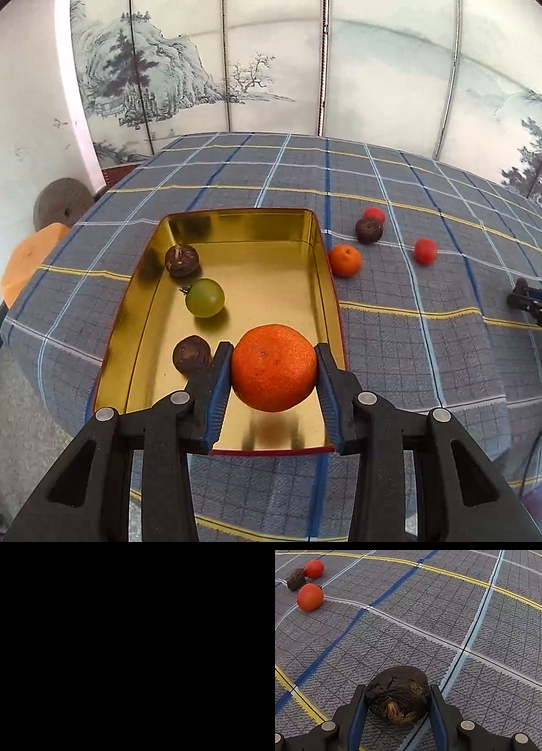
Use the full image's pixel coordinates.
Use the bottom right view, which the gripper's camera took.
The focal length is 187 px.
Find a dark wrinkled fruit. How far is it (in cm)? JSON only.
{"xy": [397, 698], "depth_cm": 9.7}
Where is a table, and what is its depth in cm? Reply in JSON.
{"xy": [459, 606], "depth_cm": 18.3}
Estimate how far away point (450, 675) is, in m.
0.135
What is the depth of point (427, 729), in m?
0.111
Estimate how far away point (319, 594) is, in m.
0.198
